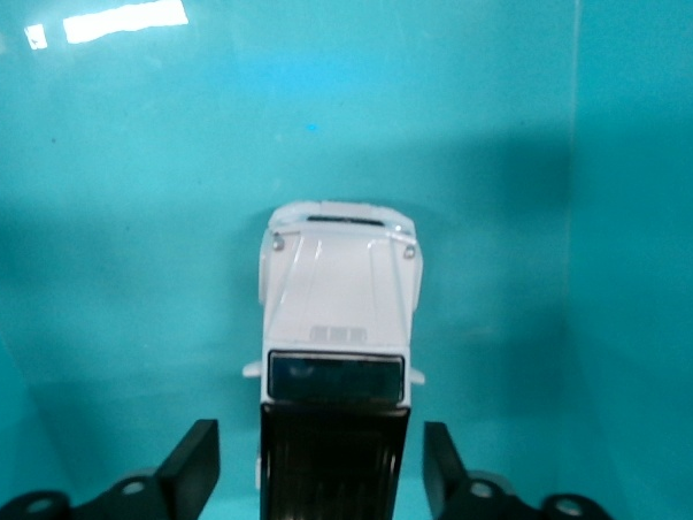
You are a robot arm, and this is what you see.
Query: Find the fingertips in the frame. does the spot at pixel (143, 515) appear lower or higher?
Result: lower
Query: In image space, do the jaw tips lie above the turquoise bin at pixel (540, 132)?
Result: no
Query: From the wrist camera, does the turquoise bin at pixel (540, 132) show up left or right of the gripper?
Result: right
